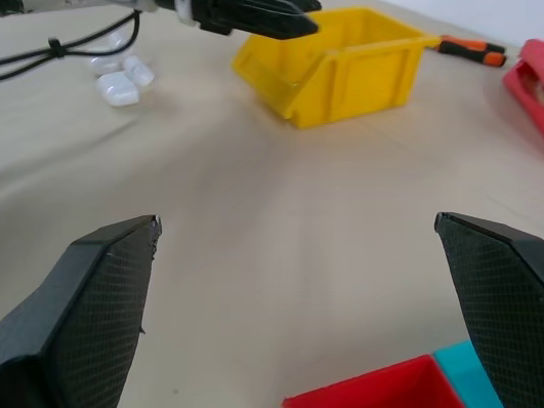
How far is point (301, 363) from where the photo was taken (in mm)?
223

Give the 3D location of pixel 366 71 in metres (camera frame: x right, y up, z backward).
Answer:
(0.092, 0.130, -0.392)

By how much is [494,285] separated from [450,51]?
24.61 inches

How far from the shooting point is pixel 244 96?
0.481m

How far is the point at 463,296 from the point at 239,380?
159mm

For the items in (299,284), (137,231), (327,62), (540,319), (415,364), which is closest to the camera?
(540,319)

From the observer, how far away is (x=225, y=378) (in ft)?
0.709

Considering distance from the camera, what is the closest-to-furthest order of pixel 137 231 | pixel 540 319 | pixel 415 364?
pixel 540 319 → pixel 137 231 → pixel 415 364

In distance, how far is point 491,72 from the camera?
1.833 feet

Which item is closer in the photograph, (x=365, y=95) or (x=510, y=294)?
(x=510, y=294)

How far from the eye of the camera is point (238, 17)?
31.3 centimetres

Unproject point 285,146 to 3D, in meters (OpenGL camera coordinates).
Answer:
(0.013, 0.058, -0.409)

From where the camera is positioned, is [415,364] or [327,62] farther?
[327,62]

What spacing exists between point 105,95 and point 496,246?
1.425 ft

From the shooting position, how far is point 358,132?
0.432 m

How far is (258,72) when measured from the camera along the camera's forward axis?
1.365ft

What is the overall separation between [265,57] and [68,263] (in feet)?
1.323

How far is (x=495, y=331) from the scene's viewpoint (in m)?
0.076

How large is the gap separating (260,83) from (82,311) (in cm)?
38.1

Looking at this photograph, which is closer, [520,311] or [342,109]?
[520,311]

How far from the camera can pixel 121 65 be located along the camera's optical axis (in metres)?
0.471

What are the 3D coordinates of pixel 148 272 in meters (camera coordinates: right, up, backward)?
(-0.029, -0.016, -0.096)
